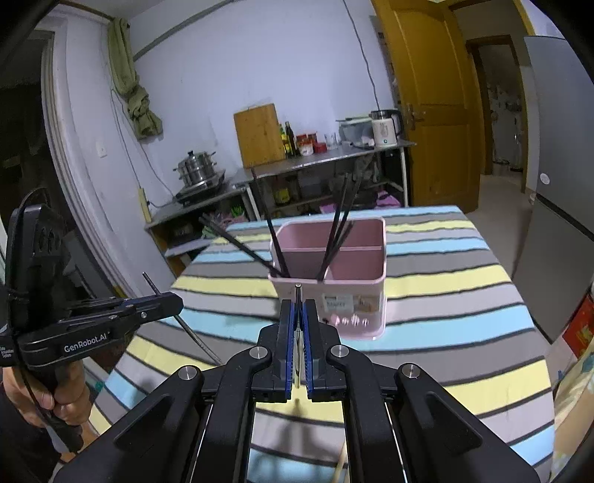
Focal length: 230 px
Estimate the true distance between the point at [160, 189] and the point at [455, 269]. 6.0 ft
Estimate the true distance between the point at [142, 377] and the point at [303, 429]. 1.0 ft
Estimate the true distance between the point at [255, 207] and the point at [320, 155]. 1.7 ft
